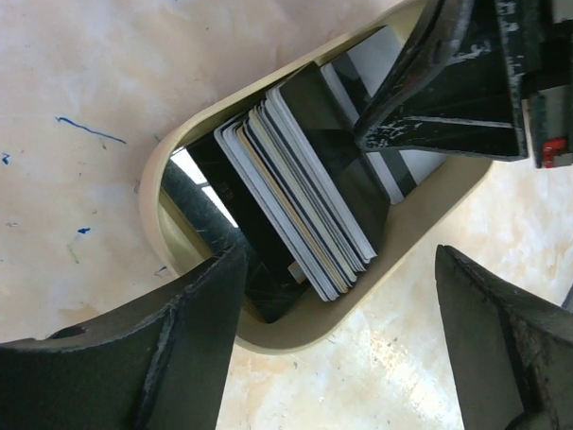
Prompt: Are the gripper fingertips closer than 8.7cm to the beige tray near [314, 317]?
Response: Yep

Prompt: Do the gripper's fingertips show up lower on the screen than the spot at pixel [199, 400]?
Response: Nope

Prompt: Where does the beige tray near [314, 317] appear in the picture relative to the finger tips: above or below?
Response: Below

